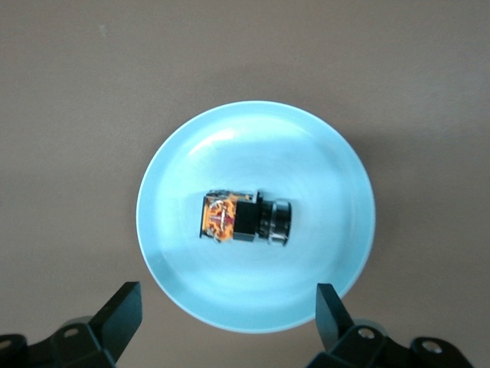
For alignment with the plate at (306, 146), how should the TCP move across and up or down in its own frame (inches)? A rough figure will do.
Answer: Right 2 inches; up 3 inches
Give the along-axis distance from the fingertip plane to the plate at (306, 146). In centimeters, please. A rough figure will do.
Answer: 8 centimeters
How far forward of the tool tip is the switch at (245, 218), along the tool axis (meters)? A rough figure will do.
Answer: 0.05 meters
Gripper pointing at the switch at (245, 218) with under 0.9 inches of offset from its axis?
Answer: No
